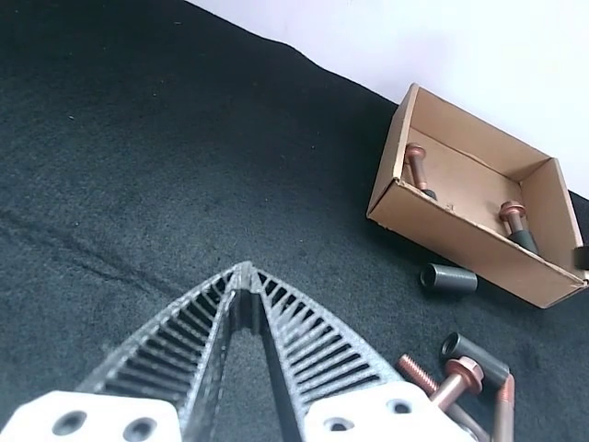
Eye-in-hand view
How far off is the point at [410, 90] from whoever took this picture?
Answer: Roughly 52.3 cm
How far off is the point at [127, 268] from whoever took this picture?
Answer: Roughly 26.7 cm
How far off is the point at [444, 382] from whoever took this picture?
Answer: Roughly 28.6 cm
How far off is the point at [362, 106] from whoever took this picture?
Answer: Roughly 55.5 cm
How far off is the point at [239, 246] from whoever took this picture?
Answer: Roughly 31.0 cm
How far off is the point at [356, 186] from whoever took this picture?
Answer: Roughly 41.3 cm
